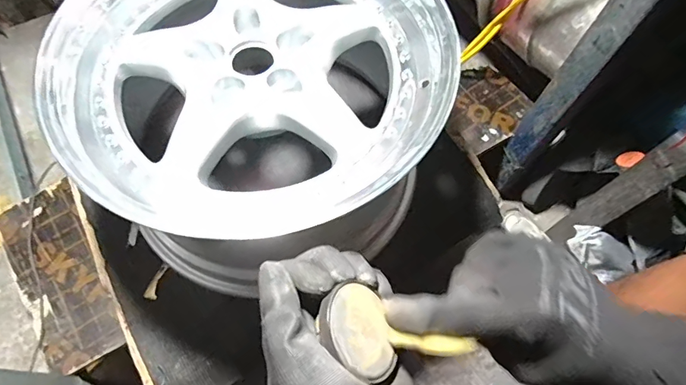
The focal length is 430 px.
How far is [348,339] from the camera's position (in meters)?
0.24

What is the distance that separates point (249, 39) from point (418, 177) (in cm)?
34.4

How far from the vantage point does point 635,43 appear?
0.71 metres

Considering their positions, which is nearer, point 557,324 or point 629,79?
point 557,324

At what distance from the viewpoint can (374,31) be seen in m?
0.57

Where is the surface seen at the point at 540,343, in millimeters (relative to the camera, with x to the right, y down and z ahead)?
(108, 83, 246)

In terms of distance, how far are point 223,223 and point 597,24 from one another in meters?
0.51

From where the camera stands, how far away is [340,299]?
0.25 meters

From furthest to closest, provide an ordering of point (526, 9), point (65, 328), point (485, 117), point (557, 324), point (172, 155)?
point (485, 117) → point (526, 9) → point (65, 328) → point (172, 155) → point (557, 324)

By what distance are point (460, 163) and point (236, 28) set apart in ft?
1.34

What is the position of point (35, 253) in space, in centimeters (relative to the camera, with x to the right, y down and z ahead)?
(-49.4, 9.8, 66.9)

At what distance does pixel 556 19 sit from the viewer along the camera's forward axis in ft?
2.17

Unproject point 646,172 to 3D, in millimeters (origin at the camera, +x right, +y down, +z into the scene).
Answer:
(413, -28, 620)

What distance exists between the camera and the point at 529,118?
28.74 inches

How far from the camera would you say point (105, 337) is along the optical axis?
0.63m

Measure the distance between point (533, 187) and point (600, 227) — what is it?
0.497ft

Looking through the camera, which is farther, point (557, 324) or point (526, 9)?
point (526, 9)

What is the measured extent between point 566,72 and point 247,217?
0.48 m

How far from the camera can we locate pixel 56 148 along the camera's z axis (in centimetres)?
44.2

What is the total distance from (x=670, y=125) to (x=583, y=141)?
12.8 cm

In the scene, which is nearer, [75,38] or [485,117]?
[75,38]

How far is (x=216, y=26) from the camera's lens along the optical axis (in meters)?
0.57

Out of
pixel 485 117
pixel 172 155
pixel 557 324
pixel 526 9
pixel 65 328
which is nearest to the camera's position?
pixel 557 324
